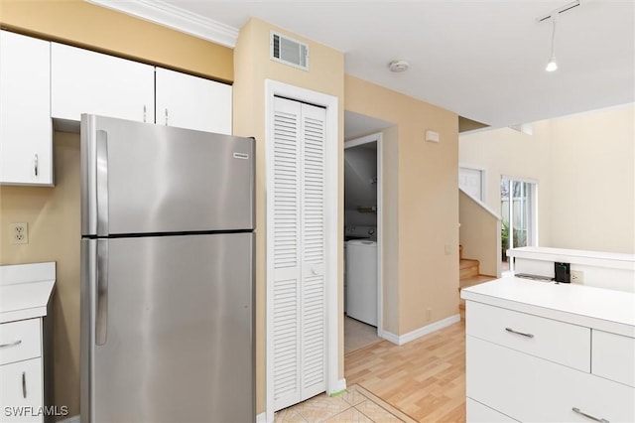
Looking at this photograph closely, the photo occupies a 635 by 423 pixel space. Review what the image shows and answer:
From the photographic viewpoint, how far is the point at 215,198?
1.62m

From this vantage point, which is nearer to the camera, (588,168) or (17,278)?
(17,278)

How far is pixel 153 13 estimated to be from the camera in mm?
1855

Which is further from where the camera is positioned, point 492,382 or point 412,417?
point 412,417

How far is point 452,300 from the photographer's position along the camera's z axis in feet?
12.4

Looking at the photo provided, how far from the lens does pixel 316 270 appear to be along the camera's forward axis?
2.23 m

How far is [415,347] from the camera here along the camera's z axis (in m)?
3.17

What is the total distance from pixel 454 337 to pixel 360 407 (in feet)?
5.51

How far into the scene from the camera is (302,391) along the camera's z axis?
2.18 meters

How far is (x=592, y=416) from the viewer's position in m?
1.29

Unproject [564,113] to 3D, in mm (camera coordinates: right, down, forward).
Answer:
(2934, -1163, 3768)

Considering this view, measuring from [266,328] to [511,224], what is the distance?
250 inches

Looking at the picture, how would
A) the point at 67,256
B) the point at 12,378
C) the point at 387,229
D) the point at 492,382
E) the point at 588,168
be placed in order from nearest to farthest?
the point at 12,378
the point at 492,382
the point at 67,256
the point at 387,229
the point at 588,168

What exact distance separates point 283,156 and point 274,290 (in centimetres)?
88

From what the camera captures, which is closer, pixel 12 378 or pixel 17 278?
pixel 12 378

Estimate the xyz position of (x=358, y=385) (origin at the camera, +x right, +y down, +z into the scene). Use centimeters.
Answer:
(32, 136, 247)

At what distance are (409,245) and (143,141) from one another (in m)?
2.63

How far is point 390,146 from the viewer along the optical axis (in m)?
3.27

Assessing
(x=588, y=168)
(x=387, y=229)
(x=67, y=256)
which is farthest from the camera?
(x=588, y=168)

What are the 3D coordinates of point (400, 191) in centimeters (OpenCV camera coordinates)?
(84, -21, 320)

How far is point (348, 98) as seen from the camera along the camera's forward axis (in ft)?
9.14

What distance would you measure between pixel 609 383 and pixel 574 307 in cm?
30

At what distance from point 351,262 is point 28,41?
11.1 feet
